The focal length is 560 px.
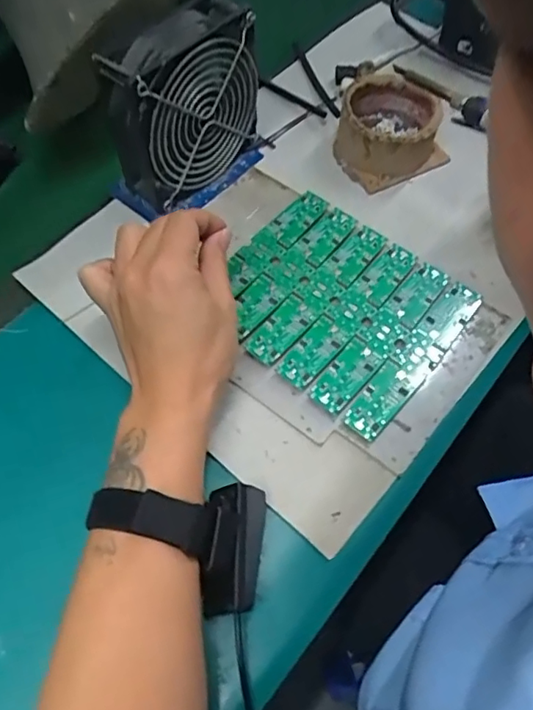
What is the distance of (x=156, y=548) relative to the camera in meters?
0.282

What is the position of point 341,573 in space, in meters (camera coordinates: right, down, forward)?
(0.046, 0.132, 0.335)

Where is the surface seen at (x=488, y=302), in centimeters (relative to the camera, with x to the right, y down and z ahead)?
(17.1, -4.1, 43.0)

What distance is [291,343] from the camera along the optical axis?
40.2cm

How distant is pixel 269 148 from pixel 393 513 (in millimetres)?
335

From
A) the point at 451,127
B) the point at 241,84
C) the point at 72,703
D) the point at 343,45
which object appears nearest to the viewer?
the point at 72,703

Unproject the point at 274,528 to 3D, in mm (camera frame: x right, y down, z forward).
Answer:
(5, 109, 349)

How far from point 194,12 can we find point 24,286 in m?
0.240

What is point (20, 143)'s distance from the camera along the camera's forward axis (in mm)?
484

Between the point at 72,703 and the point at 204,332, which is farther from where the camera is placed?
the point at 204,332

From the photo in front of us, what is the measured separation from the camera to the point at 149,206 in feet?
1.537

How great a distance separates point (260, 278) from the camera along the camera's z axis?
42.8 centimetres

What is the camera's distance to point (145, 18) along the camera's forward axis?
43.8 centimetres

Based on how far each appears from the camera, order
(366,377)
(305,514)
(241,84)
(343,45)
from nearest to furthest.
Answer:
1. (305,514)
2. (366,377)
3. (241,84)
4. (343,45)

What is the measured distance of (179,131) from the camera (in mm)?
423

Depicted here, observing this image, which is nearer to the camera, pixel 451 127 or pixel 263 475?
pixel 263 475

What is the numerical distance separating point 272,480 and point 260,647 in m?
0.098

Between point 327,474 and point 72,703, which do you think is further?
point 327,474

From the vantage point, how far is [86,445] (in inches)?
14.97

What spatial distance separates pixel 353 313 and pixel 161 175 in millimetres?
181

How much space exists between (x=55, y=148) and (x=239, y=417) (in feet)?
0.999

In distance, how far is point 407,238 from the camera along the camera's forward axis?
17.75 inches

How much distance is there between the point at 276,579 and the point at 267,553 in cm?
1.6
